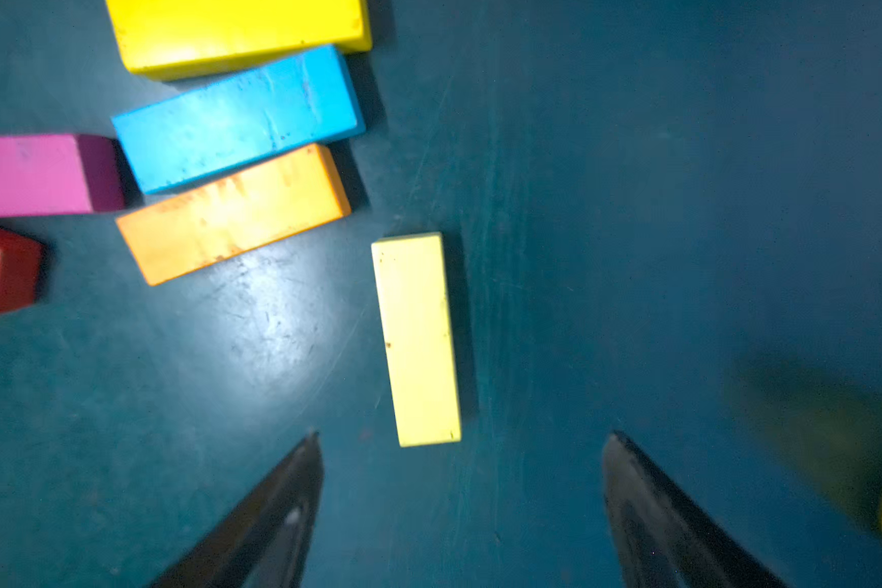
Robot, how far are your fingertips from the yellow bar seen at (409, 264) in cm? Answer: 7.2 centimeters
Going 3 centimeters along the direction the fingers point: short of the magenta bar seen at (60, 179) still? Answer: yes
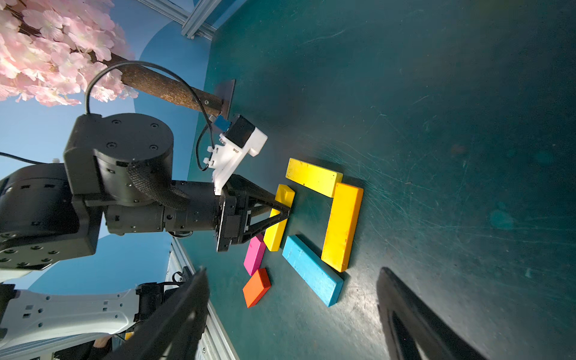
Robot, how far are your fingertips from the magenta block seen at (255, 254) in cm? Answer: 26.3 centimeters
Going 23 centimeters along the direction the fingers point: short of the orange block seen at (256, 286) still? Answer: no
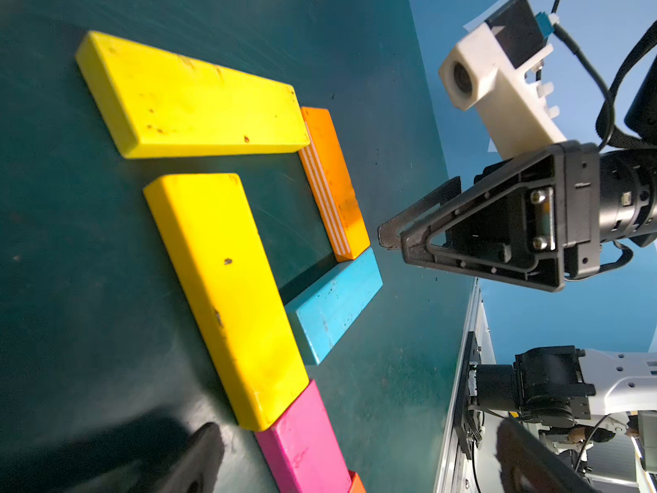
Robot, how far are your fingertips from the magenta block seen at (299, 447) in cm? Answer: 3.9 centimeters
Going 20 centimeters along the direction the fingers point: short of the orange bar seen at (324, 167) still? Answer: no
